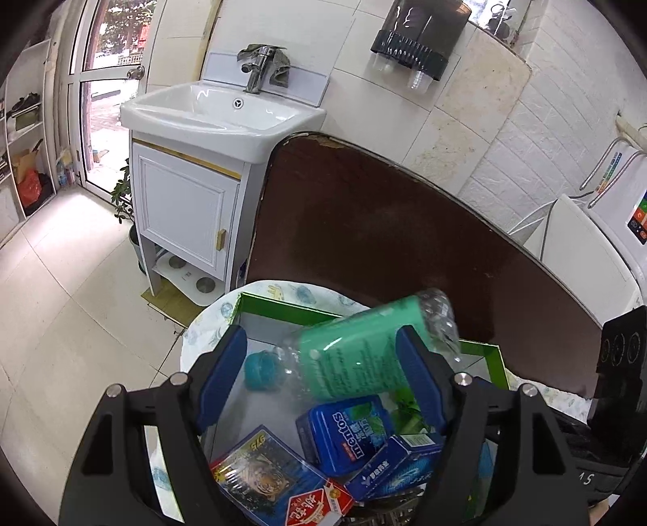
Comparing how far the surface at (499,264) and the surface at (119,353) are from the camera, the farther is the surface at (119,353).
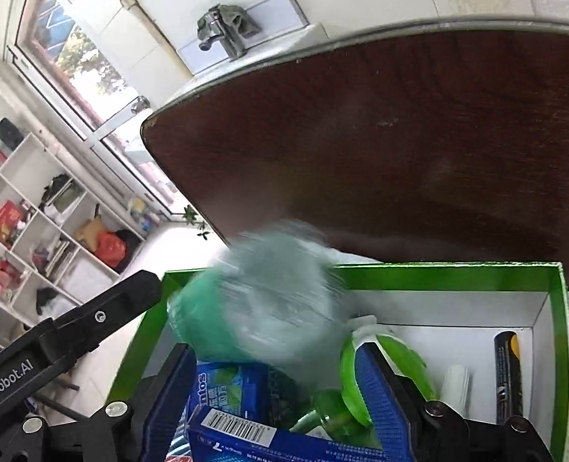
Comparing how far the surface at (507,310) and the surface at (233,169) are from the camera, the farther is the surface at (233,169).
